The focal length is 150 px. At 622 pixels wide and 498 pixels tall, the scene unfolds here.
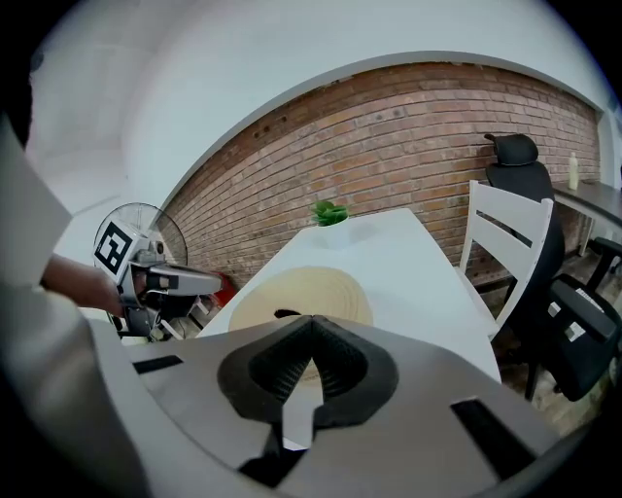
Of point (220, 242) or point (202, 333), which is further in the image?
point (220, 242)

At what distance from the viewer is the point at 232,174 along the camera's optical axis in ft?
2.90

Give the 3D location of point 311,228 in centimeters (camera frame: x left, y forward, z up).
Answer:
(0.3, 84.6, 10.4)

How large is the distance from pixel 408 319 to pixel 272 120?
1.01 metres

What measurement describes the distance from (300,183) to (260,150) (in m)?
0.32

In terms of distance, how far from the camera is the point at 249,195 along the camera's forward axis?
92.3 cm

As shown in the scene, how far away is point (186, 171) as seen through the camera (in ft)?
2.79

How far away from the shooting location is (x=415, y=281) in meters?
0.27

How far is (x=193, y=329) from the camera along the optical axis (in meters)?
1.43

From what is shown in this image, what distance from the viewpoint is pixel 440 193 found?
574 mm

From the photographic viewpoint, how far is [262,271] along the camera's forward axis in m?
0.56

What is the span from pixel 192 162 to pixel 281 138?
68.7 centimetres

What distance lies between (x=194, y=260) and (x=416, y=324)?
7.096ft

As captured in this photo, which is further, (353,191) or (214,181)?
(214,181)

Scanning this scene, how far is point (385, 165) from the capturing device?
0.62m

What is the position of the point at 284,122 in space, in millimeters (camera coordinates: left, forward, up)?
(149, 648, 667)

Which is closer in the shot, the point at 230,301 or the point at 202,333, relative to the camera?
the point at 202,333

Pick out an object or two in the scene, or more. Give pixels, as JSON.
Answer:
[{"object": "box", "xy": [302, 296]}]
